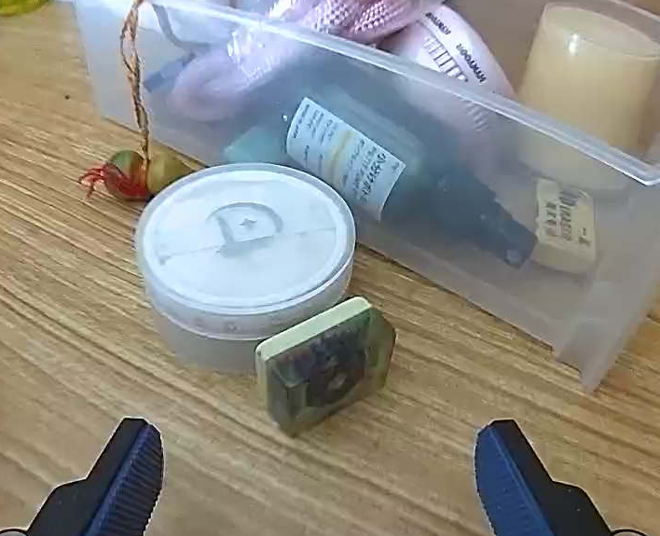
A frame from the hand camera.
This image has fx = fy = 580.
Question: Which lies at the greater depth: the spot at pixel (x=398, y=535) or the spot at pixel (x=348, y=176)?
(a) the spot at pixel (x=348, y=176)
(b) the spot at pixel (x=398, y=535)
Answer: a

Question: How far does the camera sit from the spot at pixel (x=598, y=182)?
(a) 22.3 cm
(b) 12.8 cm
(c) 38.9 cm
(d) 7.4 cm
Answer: b

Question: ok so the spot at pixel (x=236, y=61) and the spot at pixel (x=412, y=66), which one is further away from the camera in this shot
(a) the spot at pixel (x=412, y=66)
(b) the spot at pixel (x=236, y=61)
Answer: b

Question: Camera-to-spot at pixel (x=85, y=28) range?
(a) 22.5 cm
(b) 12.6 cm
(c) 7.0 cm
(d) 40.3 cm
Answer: a

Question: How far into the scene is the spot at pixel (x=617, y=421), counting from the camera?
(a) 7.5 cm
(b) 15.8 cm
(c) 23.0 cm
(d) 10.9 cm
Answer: b

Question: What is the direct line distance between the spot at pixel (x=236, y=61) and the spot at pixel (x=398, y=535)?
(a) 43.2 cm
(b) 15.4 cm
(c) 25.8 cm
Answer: b

